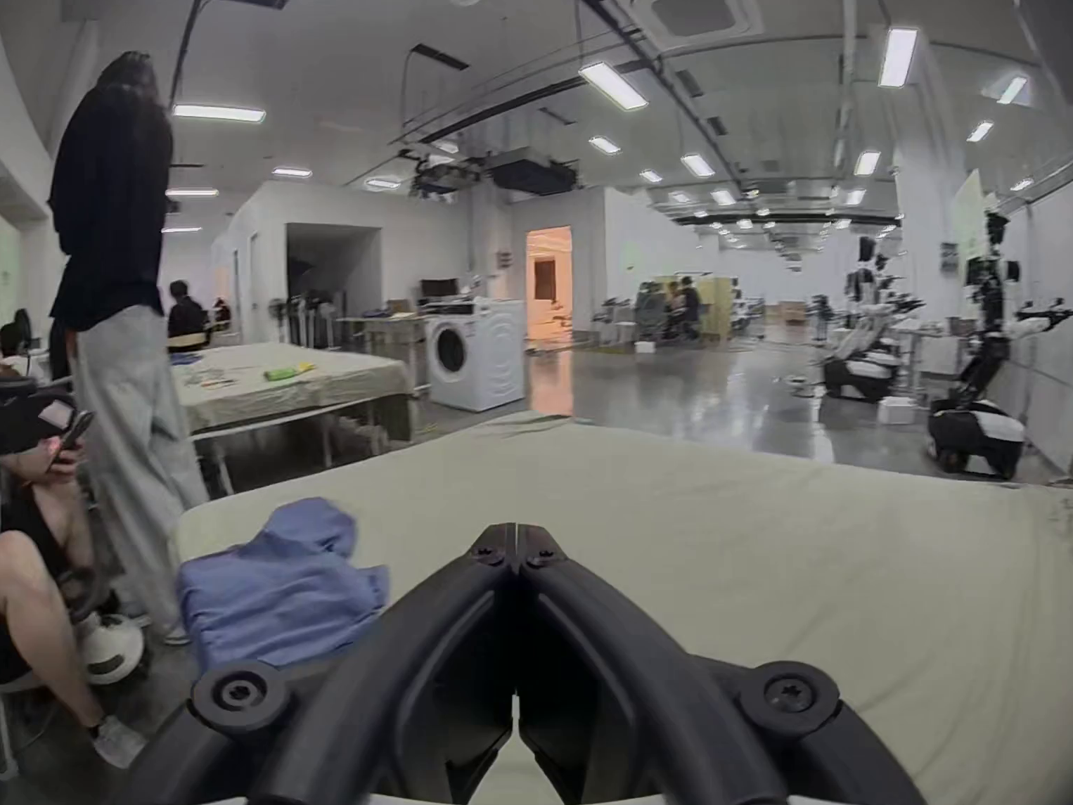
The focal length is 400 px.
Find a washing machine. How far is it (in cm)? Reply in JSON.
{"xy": [476, 351], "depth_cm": 293.1}
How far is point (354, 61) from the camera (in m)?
5.134
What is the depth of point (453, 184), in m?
7.467
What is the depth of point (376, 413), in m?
1.993
